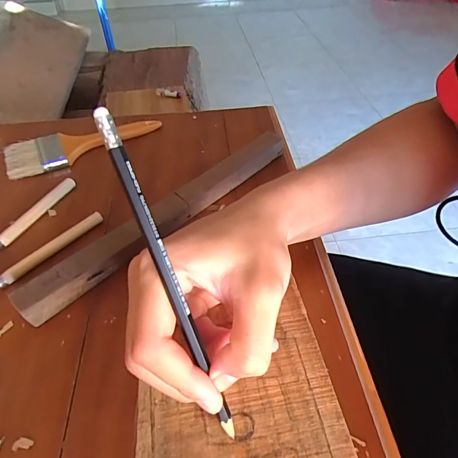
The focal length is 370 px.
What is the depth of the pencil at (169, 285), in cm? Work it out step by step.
Edge pixels: (98, 106), (235, 436)
Actual size parallel to the image plane ≈ 17.8 cm
Apparent size = sqrt((235 - 98)^2 + (436 - 106)^2) = 357 px
Depth = focal length * actual size / apparent size = 370 * 17.8 / 357 = 18.4 cm
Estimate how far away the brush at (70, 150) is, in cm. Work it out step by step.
Edge pixels: (4, 163), (161, 126)
Actual size parallel to the image plane ≈ 20.0 cm
Apparent size = sqrt((161 - 4)^2 + (163 - 126)^2) = 161 px
Depth = focal length * actual size / apparent size = 370 * 20.0 / 161 = 46.0 cm
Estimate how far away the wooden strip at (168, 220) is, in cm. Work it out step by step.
Edge pixels: (19, 313), (280, 138)
Actual size parallel to the image plane ≈ 30.8 cm
Apparent size = sqrt((280 - 19)^2 + (313 - 138)^2) = 314 px
Depth = focal length * actual size / apparent size = 370 * 30.8 / 314 = 36.3 cm
